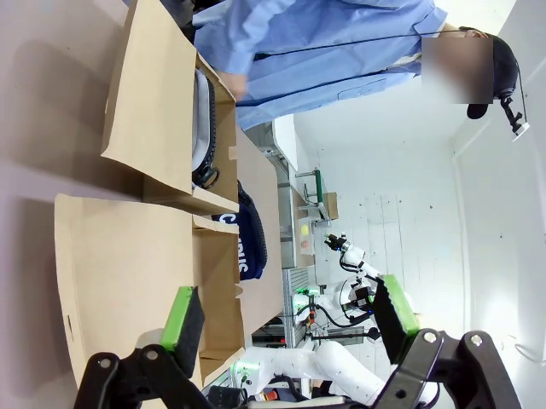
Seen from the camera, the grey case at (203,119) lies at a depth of 1.5 ft.
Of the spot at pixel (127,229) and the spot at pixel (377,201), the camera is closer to the spot at pixel (127,229).
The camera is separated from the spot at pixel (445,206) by 10.8 ft.
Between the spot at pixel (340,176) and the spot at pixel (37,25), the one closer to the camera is the spot at pixel (37,25).
